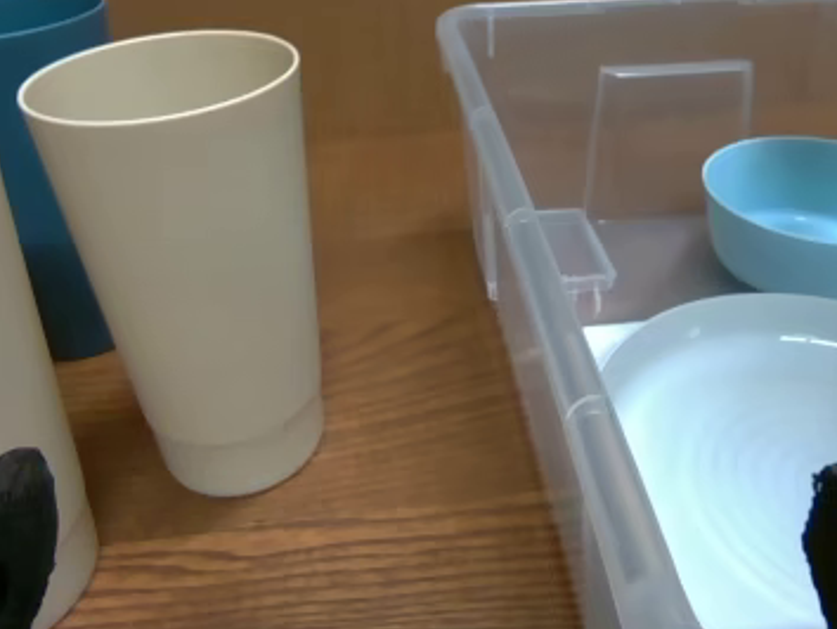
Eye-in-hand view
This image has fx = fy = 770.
- Is the tool tip left of the plate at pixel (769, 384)? (Y/N)
- Y
- Report the depth value at the container at pixel (611, 86). Reply in plain English.
- 444 millimetres, roughly.
- Estimate how far from the lens the pale blue bowl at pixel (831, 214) is. Reply in plain English.
- About 436 millimetres.
- Tell me the sideways offset of the pale blue bowl relative to the end effector. Reply in plain English.
- My estimate is 224 millimetres right.
- For alignment with the container at pixel (611, 86), what lateral step should the arm take? Reply in plain English.
- 99 millimetres right, approximately.
- What is the depth value of the plate? Reply in plain English.
- Estimated at 324 millimetres.
